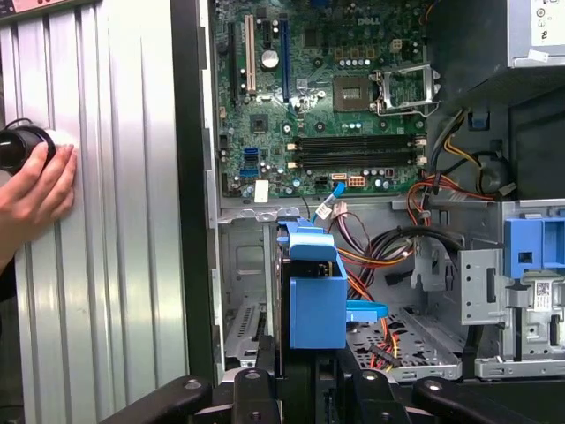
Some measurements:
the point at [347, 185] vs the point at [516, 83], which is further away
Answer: The point at [347, 185]
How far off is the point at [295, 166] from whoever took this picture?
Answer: 40.4 cm
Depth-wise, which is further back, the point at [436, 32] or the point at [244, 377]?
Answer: The point at [436, 32]
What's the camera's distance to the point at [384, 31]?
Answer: 40.1 cm
